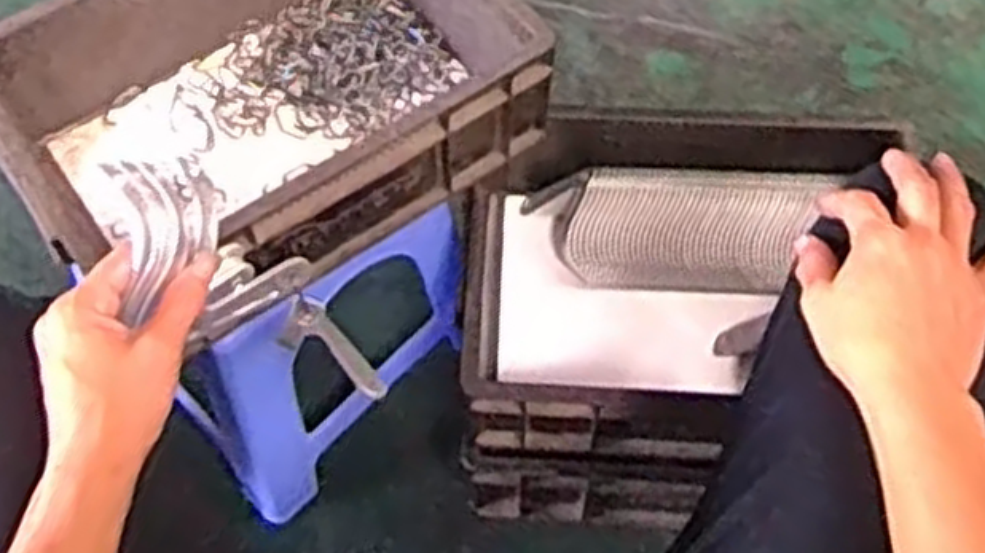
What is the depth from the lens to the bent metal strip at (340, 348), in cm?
66.2
